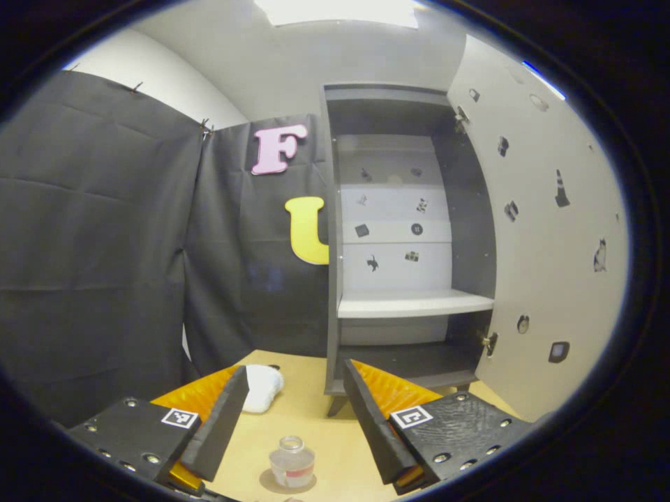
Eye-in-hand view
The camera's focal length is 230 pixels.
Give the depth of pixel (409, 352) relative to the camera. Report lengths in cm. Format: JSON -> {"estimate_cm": 59}
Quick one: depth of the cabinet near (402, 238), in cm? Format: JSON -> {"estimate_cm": 71}
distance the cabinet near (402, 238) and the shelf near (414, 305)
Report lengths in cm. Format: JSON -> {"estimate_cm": 32}
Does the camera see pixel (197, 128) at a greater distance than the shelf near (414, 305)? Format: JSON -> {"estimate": true}
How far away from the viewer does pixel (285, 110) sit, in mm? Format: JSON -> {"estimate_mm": 2344}
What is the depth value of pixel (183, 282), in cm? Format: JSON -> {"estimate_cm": 90}
